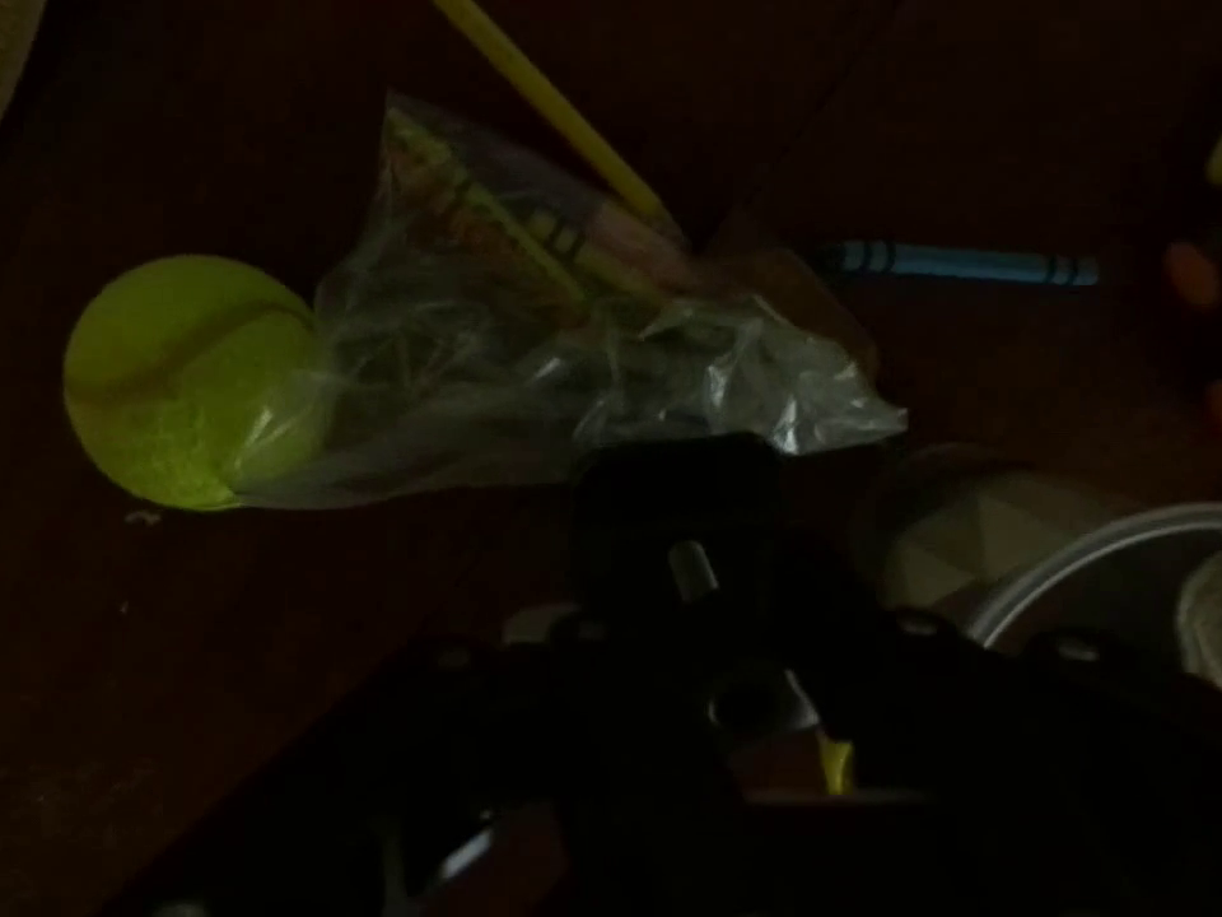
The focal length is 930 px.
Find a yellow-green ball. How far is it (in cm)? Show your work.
Pixel: (186, 383)
Endpoints: (63, 383), (321, 383)
Span in the image = 321 − 63 = 258 px
Real span ≈ 6.0 cm
Distance from the camera = focal length × real span ÷ span in the image = 930 × 6.0 ÷ 258 = 21.6 cm
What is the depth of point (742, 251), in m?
0.26
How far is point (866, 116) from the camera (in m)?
0.25
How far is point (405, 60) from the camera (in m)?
0.24
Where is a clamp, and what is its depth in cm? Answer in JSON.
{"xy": [682, 489], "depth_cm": 19.6}
